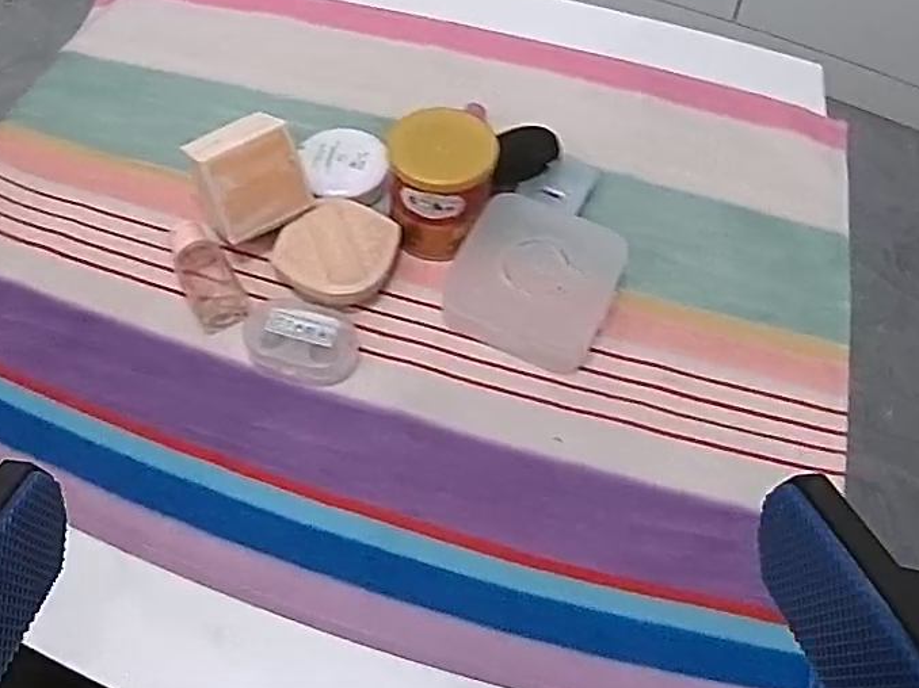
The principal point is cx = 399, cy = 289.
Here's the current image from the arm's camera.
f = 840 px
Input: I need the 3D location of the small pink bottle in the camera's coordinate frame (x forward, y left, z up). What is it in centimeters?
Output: (43.2, 10.2, -2.9)
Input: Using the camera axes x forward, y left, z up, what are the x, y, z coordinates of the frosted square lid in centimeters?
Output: (41.7, -6.6, -2.2)
